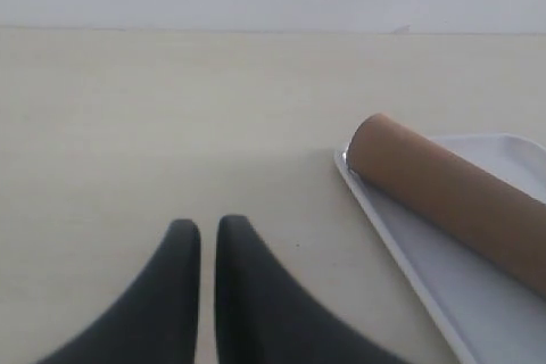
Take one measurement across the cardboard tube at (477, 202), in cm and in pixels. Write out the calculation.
Physical size ≈ 4.8 cm
Endpoints: (455, 238), (495, 176)
Size in the image = √((495 - 455)² + (238 - 176)²) = 74 px
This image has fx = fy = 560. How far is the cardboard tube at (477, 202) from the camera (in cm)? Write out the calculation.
Depth = focal length × physical size / size in the image = 560 × 4.8 / 74 = 36.3 cm
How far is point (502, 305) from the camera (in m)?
0.350
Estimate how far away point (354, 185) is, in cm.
43.9
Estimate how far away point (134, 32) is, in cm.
67.0
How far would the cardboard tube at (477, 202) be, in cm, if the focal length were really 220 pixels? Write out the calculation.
Depth = focal length × physical size / size in the image = 220 × 4.8 / 74 = 14.3 cm
